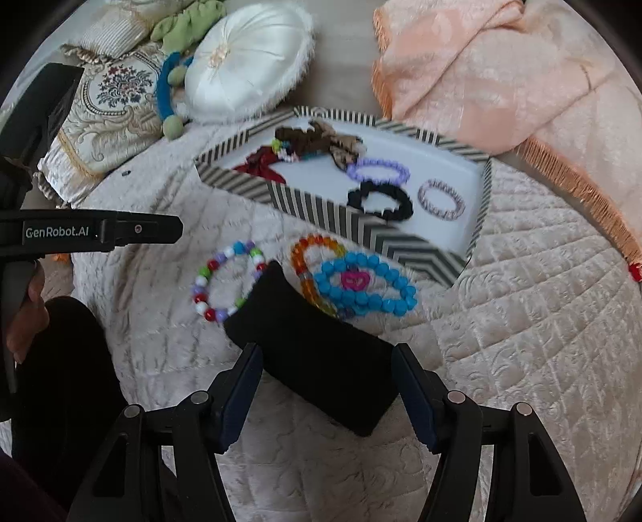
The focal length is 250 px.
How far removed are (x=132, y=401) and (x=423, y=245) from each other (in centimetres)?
25.6

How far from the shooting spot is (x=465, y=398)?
70mm

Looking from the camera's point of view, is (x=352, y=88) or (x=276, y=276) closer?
(x=276, y=276)

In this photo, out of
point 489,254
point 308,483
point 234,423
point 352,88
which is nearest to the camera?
point 234,423

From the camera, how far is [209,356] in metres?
0.152

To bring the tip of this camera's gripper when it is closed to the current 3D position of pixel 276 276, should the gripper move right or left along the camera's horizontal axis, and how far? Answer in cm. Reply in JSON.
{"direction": "left", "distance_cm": 2.9}

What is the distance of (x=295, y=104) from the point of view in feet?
1.703

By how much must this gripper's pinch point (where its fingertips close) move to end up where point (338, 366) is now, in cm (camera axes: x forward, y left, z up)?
(-0.7, -0.7, -0.5)

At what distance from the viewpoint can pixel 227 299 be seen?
17.8 cm

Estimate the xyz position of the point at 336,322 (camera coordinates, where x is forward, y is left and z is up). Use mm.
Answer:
(131, -7, -20)

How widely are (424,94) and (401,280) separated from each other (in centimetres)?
39.1

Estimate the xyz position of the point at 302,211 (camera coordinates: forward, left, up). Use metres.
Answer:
(0.215, 0.019, 0.067)

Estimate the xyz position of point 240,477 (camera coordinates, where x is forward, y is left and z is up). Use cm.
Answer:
(11.0, 5.0, -11.6)

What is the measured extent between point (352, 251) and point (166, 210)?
242 millimetres

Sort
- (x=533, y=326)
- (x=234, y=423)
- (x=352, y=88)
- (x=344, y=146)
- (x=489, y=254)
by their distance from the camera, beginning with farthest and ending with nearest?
1. (x=352, y=88)
2. (x=344, y=146)
3. (x=489, y=254)
4. (x=533, y=326)
5. (x=234, y=423)

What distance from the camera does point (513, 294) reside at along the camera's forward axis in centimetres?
17.2

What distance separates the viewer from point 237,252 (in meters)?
0.201

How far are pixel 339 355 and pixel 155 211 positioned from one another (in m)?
0.295

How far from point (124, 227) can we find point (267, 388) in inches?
4.90

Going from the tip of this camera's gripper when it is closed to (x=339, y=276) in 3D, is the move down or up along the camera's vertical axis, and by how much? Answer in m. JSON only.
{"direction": "up", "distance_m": 0.043}

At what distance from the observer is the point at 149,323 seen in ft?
0.562

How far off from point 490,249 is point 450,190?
0.296 feet

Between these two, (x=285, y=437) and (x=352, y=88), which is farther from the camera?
(x=352, y=88)

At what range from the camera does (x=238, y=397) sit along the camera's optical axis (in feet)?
0.265

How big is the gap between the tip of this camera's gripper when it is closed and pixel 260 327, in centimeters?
4.0

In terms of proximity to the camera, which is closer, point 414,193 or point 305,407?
point 305,407

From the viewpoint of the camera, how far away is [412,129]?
290mm
